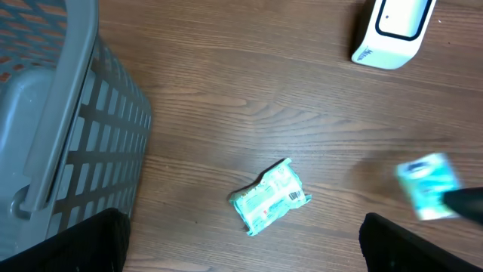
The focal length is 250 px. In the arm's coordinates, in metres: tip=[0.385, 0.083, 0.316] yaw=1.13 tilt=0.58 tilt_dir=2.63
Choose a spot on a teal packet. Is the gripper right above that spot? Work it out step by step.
Teal packet: at (262, 202)
Going straight down, the gripper lands at: (233, 179)
Offset right in the image ~ 0.046 m
Offset up in the image ~ -0.035 m
Image right, in the arm's axes = (cos(yaw), sin(yaw)) = (cos(1.13), sin(1.13)) = (0.427, 0.904)
Image up, in the arm's axes = (-sin(yaw), cos(yaw)) = (-0.904, 0.427)
Move = offset right * image right + offset up * image up = 0.046 * (0.427, 0.904) + (-0.035) * (-0.904, 0.427) = (0.051, 0.027) m
Target = tip + move = (0.385, 0.083) + (0.051, 0.027) = (0.436, 0.110) m
Length of the move = sqrt(0.051**2 + 0.027**2) = 0.058 m
Lined up (within 0.02 m)? 0.058 >= 0.02, so no
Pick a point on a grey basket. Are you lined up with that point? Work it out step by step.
Grey basket: at (96, 134)
Going straight down, the gripper lands at: (233, 179)
Offset right in the image ~ -0.118 m
Offset up in the image ~ 0.047 m
Image right, in the arm's axes = (cos(yaw), sin(yaw)) = (cos(1.13), sin(1.13)) = (0.427, 0.904)
Image up, in the arm's axes = (-sin(yaw), cos(yaw)) = (-0.904, 0.427)
Move = offset right * image right + offset up * image up = -0.118 * (0.427, 0.904) + 0.047 * (-0.904, 0.427) = (-0.093, -0.087) m
Target = tip + move = (0.385, 0.083) + (-0.093, -0.087) = (0.292, -0.004) m
Length of the move = sqrt((-0.093)**2 + (-0.087)**2) = 0.127 m
Lined up (within 0.02 m)? 0.127 >= 0.02, so no
